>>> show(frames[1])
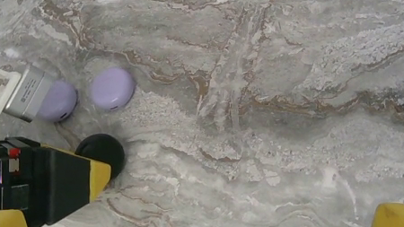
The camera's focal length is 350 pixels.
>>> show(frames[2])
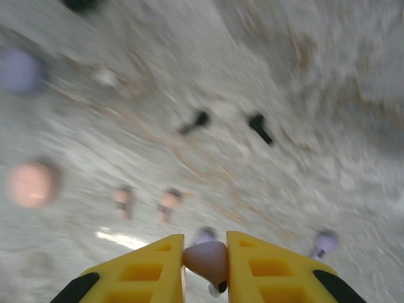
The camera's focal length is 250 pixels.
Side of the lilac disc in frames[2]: left.
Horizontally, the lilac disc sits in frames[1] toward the left.
